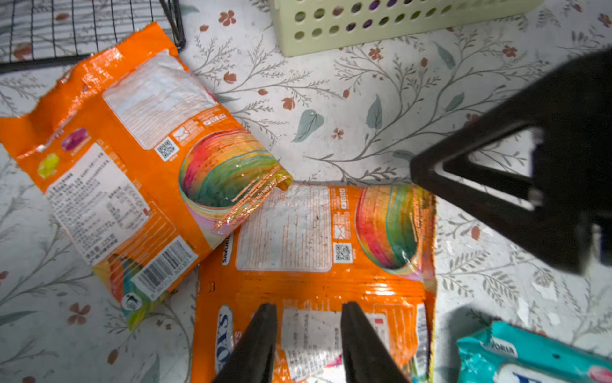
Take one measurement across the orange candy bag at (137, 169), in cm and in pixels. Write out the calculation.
True size ≈ 15.4 cm
Edges: (59, 80), (210, 252)
Size in the image = √((210 - 59)² + (252 - 80)²) = 229 px
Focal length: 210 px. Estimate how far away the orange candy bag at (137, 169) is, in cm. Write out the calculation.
Distance = focal length · true size / size in the image = 210 · 15.4 / 229 = 14.1 cm
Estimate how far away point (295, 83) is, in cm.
18.9
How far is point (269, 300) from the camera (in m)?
0.127
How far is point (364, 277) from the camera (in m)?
0.129
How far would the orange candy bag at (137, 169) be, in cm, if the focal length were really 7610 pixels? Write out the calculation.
Distance = focal length · true size / size in the image = 7610 · 15.4 / 229 = 511.8 cm
